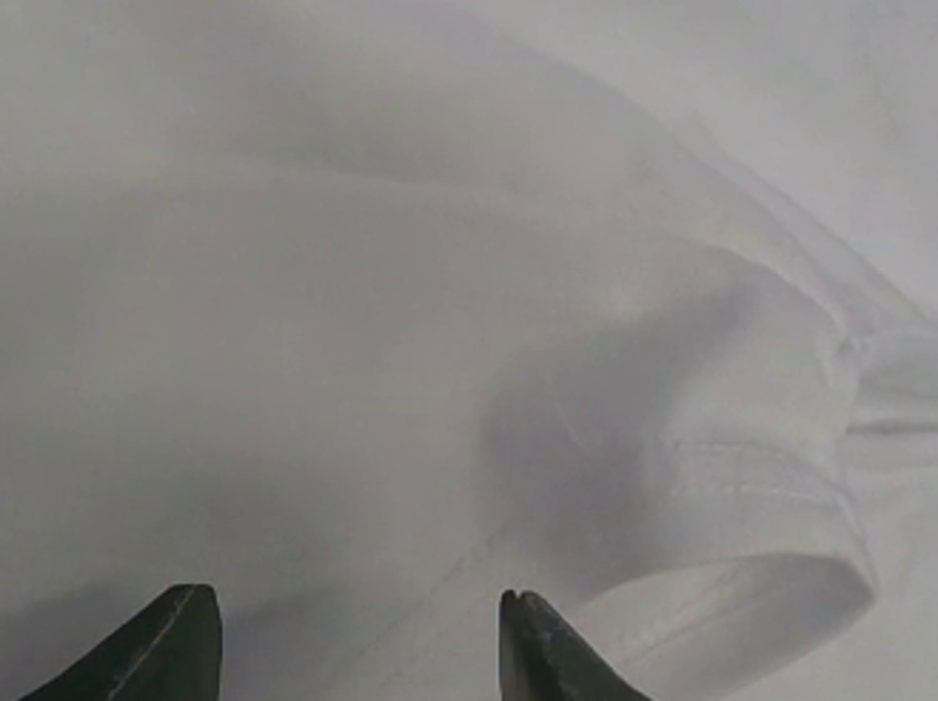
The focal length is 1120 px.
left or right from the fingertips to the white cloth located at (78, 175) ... Left
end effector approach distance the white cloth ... 5 cm
